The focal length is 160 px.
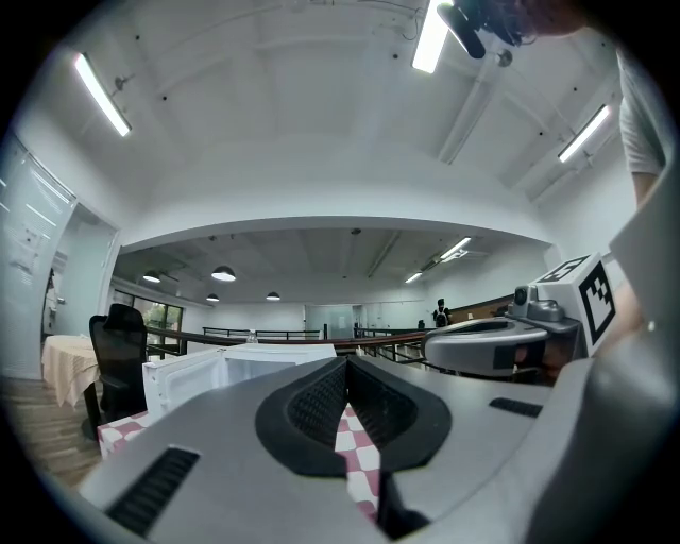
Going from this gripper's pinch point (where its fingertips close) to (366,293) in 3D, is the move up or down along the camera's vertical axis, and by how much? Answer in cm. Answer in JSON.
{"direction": "down", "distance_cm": 63.2}

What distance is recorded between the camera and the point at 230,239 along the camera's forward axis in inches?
152.01

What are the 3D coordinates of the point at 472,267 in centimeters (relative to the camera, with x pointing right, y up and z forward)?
(417.7, 31.1, 431.8)

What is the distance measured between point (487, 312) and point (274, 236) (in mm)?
6480

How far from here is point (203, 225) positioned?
145.1cm

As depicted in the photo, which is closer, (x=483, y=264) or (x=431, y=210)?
(x=431, y=210)

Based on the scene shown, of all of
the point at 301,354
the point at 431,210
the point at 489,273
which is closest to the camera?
the point at 301,354

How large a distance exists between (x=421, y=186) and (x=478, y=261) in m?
4.052

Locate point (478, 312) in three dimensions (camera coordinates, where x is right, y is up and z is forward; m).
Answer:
(4.242, -1.121, 4.037)

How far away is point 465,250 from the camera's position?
3692 mm

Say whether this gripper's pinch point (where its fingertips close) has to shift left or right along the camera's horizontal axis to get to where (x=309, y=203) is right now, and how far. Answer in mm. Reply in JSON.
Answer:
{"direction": "left", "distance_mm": 343}

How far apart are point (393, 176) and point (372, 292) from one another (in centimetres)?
506.5

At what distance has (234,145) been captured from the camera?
73.03 inches

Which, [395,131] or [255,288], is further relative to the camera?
[255,288]

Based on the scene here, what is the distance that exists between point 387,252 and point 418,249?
3.270 ft

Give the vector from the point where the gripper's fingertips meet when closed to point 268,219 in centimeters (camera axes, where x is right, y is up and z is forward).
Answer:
(-75.6, 63.8, 138.3)

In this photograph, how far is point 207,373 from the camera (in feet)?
1.219

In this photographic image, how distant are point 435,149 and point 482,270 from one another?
3882 mm

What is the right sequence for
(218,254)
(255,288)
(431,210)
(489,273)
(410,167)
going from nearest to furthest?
(431,210)
(410,167)
(489,273)
(218,254)
(255,288)

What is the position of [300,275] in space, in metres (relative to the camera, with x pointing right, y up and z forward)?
(-1.717, 0.045, 6.448)

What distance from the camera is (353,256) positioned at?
550.4 centimetres

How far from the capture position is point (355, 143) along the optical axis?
190.2 cm

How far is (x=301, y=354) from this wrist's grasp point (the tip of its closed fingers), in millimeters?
477

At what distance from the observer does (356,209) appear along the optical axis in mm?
1557

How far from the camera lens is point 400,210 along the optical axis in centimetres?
158.5

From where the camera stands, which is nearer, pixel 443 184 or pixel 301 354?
pixel 301 354

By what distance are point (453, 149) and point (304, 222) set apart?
243.9 cm
